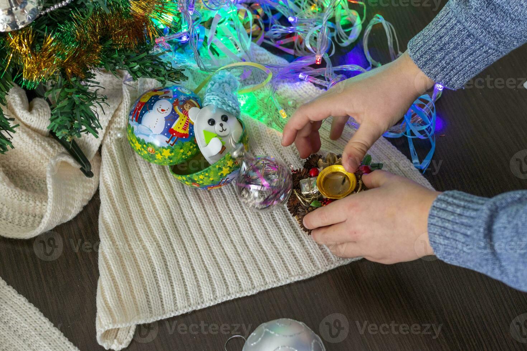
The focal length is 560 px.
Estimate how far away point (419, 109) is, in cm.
60.7
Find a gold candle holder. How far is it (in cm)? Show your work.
Pixel: (336, 182)
Edge pixels: (317, 181), (356, 183)
Span in the image = sqrt((356 - 317)**2 + (183 - 181)**2) = 39 px
True span ~ 3.6 cm
Depth = focal length * true span / span in the image = 560 * 3.6 / 39 = 51.7 cm
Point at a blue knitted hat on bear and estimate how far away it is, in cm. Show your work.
Pixel: (223, 92)
Edge pixels: (216, 72), (236, 118)
Span in the image = sqrt((236 - 216)**2 + (118 - 72)**2) = 50 px
True span ~ 5.0 cm
Depth = focal length * true span / span in the image = 560 * 5.0 / 50 = 56.0 cm
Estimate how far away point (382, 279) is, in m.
0.556
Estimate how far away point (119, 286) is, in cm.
56.7
